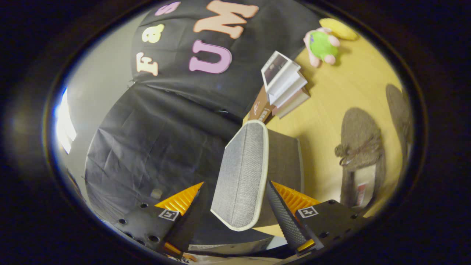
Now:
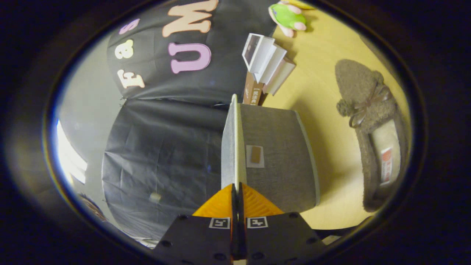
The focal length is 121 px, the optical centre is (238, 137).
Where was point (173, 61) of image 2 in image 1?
[193, 58]
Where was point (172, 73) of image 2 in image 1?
[188, 69]
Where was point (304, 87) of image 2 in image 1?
[311, 119]
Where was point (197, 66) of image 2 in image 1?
[214, 69]
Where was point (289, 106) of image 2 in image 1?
[293, 135]
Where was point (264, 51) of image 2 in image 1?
[286, 75]
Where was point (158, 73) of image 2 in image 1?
[174, 66]
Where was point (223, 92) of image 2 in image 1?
[229, 100]
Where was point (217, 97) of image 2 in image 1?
[223, 104]
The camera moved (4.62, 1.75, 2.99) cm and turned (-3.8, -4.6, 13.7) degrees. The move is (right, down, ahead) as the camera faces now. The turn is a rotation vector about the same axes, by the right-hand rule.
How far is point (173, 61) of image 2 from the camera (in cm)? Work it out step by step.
In image 1: (193, 58)
Lens distortion: too large to triangulate
Depth by eye ≈ 61.2 cm
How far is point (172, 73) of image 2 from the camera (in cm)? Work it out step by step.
In image 1: (188, 69)
Lens distortion: too large to triangulate
Depth by eye ≈ 72.5 cm
